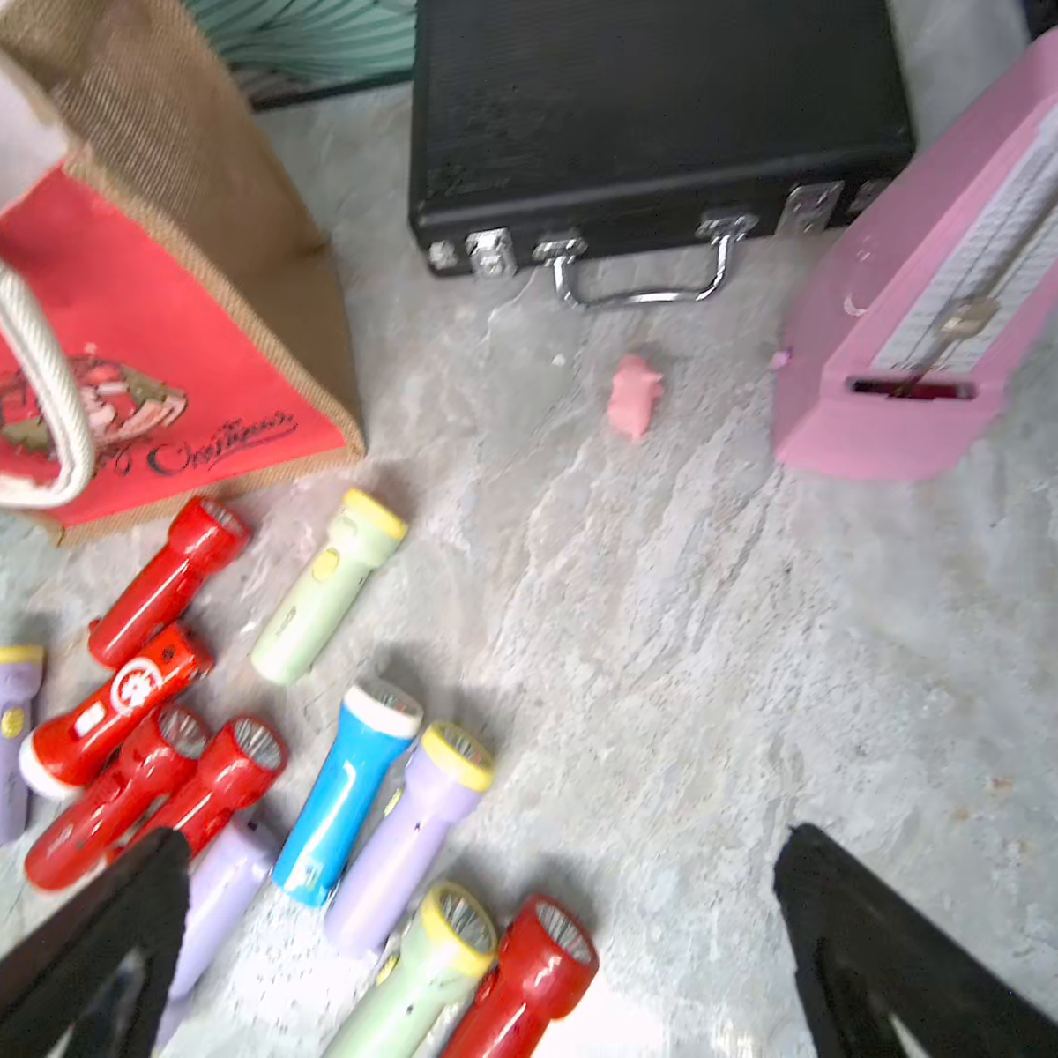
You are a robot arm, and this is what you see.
(1) Between the black case seen at [605, 119] and the pink metronome seen at [934, 292], how far is it? A rough figure will do.
Solution: 225mm
(2) Teleop here, how wide is the lilac flashlight seen at [446, 777] so I can set the jaws? A rough figure will do.
Solution: 36mm
(3) how far away is the black case from the camera in this shot
A rough figure will do.
Solution: 378mm
(4) Range to the pink scrap? A rough figure will do.
Solution: 366mm
